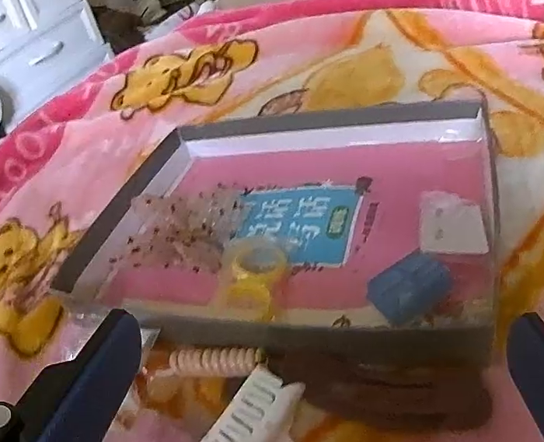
in the picture how much farther away the point at (50, 271) is than the point at (196, 374)
Answer: Approx. 5.4 inches
How far does the camera sit from the point at (403, 132)?
Answer: Approx. 15.8 inches
Tell me the distance between the camera and the point at (360, 235).
Answer: Approx. 13.0 inches
Need depth of the point at (476, 113) from the camera.
Answer: Approx. 14.4 inches
